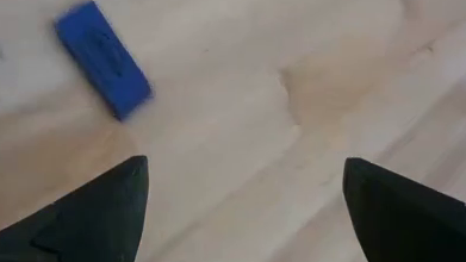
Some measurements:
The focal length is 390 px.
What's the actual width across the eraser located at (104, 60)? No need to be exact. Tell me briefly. About 0.02 m.
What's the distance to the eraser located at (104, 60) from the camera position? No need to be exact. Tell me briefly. Maybe 0.16 m.
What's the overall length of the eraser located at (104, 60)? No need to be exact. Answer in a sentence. I make the eraser located at (104, 60) about 0.05 m.
